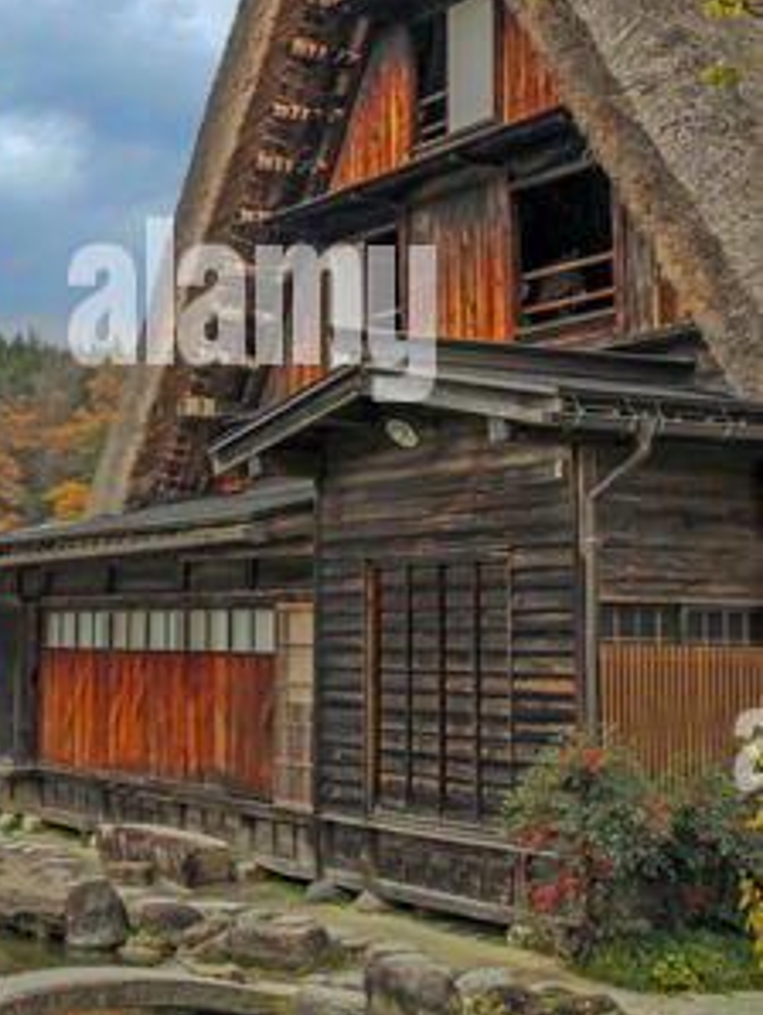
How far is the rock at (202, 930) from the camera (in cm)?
1079.7
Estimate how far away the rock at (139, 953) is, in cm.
1054.7
